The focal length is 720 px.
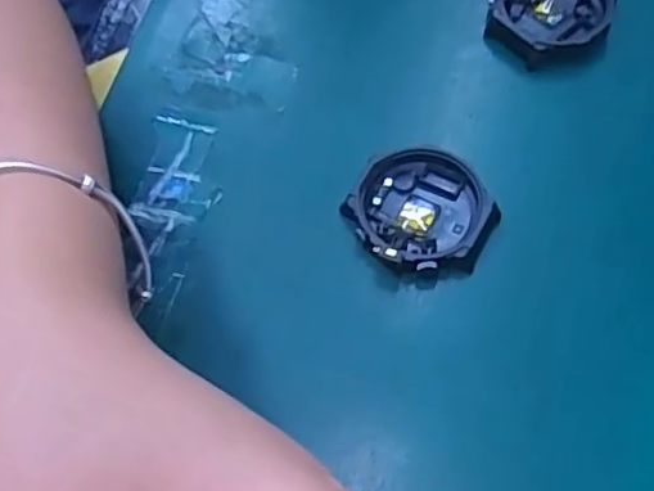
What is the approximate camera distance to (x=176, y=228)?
282 millimetres

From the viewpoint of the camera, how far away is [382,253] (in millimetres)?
260

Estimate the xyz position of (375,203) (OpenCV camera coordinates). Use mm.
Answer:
(20, -15, 277)

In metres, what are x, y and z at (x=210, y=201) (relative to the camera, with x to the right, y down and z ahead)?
(-0.045, -0.016, 0.286)

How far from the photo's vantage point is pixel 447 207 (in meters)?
0.276

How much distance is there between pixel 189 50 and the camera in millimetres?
325

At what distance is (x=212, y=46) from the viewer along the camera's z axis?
0.323m

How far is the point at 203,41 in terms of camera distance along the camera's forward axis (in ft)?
1.065

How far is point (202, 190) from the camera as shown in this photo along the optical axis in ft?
0.948

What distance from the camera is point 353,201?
0.883 ft

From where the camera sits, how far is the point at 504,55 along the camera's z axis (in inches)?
12.38
